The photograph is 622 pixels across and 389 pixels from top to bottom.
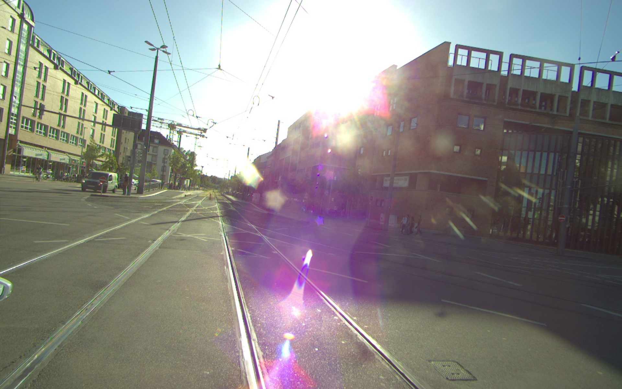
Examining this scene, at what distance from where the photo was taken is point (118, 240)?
755 centimetres

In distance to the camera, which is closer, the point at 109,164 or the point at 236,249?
the point at 236,249

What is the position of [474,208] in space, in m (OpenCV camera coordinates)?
(17.77, 0.60, 35.13)

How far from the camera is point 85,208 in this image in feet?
43.2

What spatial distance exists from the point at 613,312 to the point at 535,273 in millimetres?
4788

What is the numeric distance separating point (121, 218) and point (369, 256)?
29.8ft

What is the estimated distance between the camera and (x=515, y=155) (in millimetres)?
35010

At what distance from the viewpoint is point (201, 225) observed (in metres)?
12.6

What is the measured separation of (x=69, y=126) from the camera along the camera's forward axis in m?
58.3

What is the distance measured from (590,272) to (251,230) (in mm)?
16023

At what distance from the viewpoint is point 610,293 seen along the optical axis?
9.46m

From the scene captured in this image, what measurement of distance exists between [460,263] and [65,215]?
13632 millimetres

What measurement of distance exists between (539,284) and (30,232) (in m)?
13.2

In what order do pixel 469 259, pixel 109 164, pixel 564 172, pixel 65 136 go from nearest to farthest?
pixel 469 259, pixel 564 172, pixel 65 136, pixel 109 164

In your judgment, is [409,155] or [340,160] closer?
[409,155]

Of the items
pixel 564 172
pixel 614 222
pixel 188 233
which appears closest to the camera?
pixel 188 233

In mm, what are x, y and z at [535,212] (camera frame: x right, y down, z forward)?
(23819, 944, 34087)

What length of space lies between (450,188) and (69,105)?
6518 cm

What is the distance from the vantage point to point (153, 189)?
128ft

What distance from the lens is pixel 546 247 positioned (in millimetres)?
31649

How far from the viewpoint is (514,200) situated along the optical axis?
35.0 metres

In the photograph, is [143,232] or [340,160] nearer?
[143,232]

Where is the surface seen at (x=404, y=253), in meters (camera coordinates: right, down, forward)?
(3.58, 1.86, 12.42)
